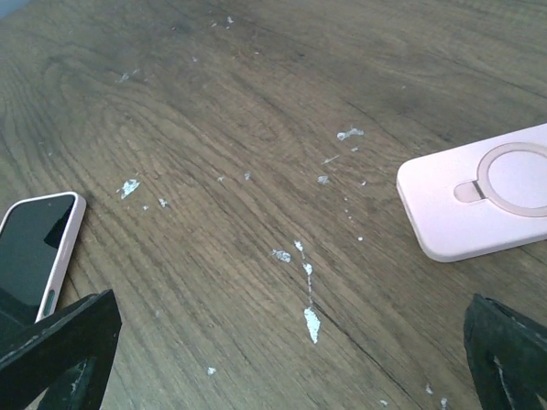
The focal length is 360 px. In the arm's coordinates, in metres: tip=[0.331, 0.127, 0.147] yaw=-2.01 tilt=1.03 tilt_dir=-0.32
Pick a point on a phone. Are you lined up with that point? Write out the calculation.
Phone: pixel (504, 192)
Spot straight below the gripper: (340, 375)
Error right in the image ≈ 0.112 m
Error up in the image ≈ 0.101 m
Image right, in the arm's axes = (cos(yaw), sin(yaw)) = (cos(-2.01), sin(-2.01)) = (-0.425, -0.905)
Image up, in the arm's axes = (-sin(yaw), cos(yaw)) = (0.905, -0.425)
Move = error right · image right + error up · image up = 0.112 · (-0.425, -0.905) + 0.101 · (0.905, -0.425) = (0.044, -0.144) m
New position = tip + move = (0.331, 0.127) + (0.044, -0.144) = (0.375, -0.017) m
Length of the move = √(0.044² + (-0.144)²) = 0.151 m
Lined up (within 0.02 m)? 0.151 ≥ 0.02, so no
